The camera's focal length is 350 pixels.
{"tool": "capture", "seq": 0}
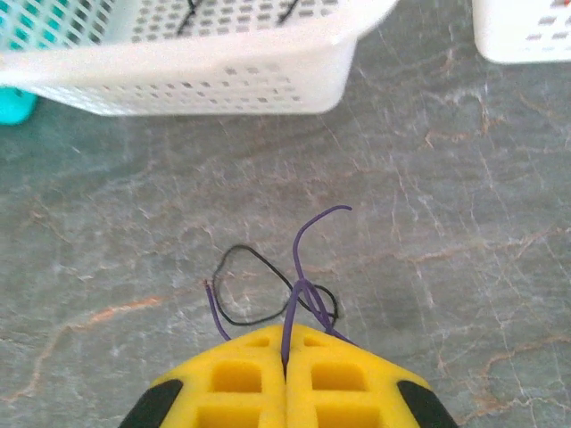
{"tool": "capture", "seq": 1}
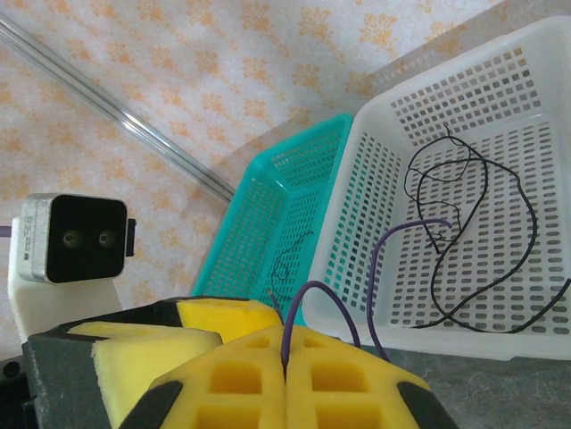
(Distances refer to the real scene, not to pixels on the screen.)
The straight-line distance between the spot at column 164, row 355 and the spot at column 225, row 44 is 0.593 meters.
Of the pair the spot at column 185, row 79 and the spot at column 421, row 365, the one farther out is the spot at column 185, row 79.
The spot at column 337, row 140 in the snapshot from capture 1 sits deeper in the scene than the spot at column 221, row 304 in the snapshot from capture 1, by 0.402 meters.
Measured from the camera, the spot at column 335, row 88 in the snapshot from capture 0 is 0.189 meters away.
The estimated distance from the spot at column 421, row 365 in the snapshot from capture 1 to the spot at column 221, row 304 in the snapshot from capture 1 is 0.274 meters.
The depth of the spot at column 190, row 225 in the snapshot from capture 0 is 0.228 meters.
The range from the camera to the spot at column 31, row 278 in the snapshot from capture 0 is 0.250 meters.
